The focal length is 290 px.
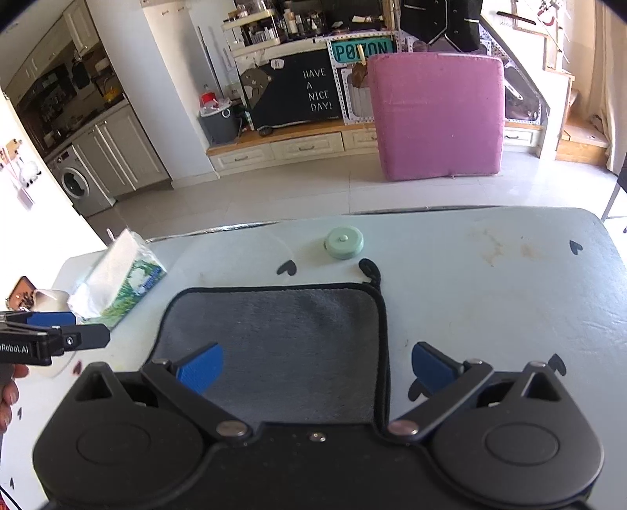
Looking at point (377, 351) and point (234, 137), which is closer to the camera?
point (377, 351)

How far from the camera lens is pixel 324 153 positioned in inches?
72.73

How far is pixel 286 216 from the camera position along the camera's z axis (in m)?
1.604

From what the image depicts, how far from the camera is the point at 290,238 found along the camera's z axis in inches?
16.37

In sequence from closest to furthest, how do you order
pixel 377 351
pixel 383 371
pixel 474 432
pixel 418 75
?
pixel 474 432 → pixel 383 371 → pixel 377 351 → pixel 418 75

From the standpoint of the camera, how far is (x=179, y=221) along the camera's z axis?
1.852 meters

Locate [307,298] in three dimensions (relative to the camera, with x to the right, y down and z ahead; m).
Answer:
(-0.014, 0.030, 0.335)

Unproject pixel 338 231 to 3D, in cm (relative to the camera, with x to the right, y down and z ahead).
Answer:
(2.5, -5.4, 38.6)

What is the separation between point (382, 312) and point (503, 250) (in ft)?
0.631

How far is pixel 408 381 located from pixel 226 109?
203.0 centimetres

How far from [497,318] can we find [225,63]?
7.830 feet

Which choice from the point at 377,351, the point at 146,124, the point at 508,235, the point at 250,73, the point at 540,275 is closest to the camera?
the point at 377,351

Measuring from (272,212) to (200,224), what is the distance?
0.511 metres

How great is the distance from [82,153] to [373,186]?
2.524 m

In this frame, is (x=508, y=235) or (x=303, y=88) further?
(x=303, y=88)

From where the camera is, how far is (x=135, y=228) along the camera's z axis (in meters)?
1.971

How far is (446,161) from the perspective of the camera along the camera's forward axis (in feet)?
4.823

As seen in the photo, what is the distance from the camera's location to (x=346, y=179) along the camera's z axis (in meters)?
1.702

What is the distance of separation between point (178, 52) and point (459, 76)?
5.828 feet

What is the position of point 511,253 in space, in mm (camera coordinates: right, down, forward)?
(249, -25, 320)

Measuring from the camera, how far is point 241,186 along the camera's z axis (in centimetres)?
190.4

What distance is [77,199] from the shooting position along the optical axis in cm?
217.2

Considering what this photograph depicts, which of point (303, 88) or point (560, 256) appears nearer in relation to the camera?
point (560, 256)
